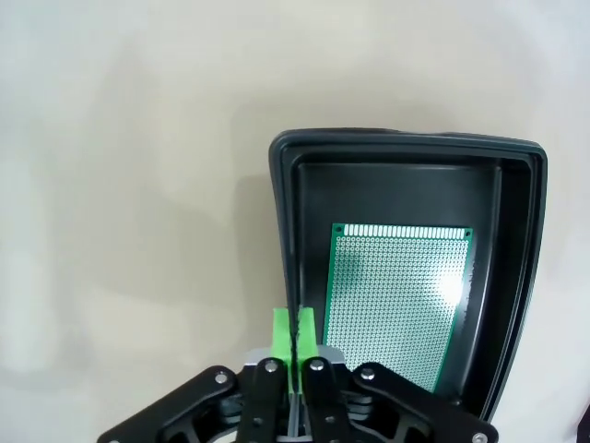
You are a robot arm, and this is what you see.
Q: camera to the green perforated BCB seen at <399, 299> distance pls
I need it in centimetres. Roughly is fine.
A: 17 centimetres
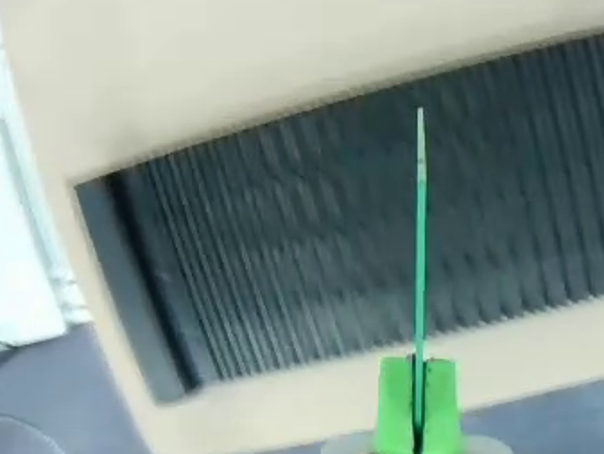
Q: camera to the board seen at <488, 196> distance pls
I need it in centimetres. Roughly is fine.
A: 41 centimetres
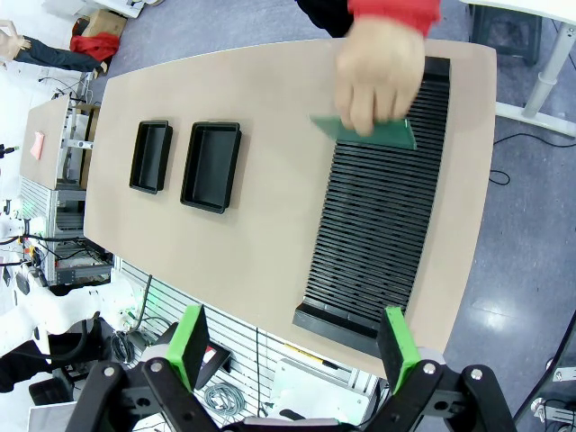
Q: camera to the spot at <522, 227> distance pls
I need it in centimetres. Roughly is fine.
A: 107 centimetres
